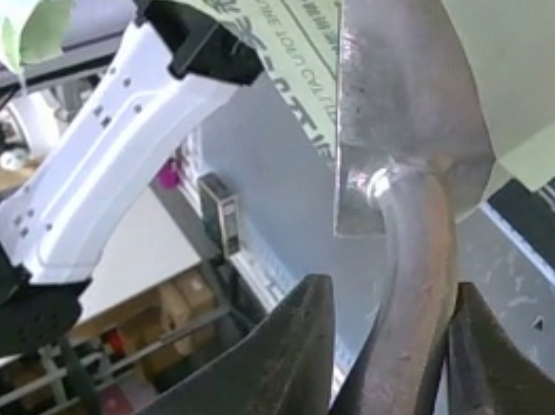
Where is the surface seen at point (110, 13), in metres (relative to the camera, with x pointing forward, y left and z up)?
(0.876, 0.166, 0.199)

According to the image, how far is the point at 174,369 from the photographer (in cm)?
468.2

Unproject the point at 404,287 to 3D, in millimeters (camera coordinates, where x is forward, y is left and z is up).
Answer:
(125, -19, -12)

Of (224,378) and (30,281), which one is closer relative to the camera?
(224,378)

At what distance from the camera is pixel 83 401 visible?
4.260m

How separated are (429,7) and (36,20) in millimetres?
106

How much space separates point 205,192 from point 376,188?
0.875 meters

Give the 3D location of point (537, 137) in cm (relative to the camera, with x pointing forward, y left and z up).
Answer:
(14.8, -4.9, 1.3)

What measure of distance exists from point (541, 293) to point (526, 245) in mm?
36

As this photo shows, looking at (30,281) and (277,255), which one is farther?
(277,255)

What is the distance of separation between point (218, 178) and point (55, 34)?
800 millimetres

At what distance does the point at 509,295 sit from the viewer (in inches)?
22.31

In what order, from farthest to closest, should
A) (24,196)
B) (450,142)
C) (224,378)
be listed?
(24,196) > (450,142) > (224,378)

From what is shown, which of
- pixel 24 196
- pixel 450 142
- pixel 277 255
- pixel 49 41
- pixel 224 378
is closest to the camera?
pixel 224 378

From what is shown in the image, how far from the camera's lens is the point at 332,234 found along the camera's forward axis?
792 mm

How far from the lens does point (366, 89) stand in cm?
13.8

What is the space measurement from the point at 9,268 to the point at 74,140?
0.105 metres

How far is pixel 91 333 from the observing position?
14.663 ft

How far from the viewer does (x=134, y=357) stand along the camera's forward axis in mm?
4466

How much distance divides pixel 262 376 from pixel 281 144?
71.6 cm

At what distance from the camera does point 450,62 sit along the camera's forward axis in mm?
137

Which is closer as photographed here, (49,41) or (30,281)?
(49,41)

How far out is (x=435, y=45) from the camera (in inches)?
5.37
